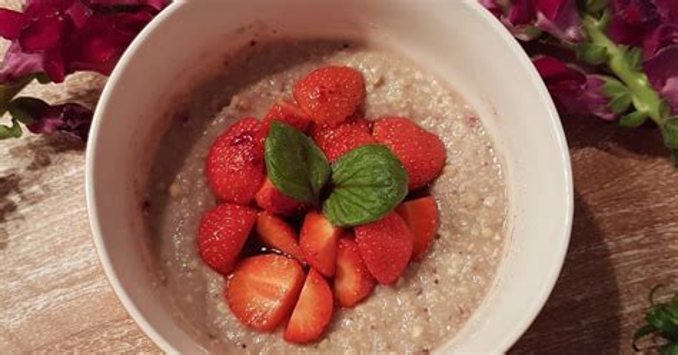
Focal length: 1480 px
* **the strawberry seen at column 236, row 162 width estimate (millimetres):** 19
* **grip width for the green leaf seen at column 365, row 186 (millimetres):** 24
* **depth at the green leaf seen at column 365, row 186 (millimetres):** 484
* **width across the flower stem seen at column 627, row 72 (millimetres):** 7
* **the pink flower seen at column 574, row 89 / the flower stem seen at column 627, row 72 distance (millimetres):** 20
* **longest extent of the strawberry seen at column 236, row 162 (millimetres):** 28
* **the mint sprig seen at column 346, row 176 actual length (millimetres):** 48
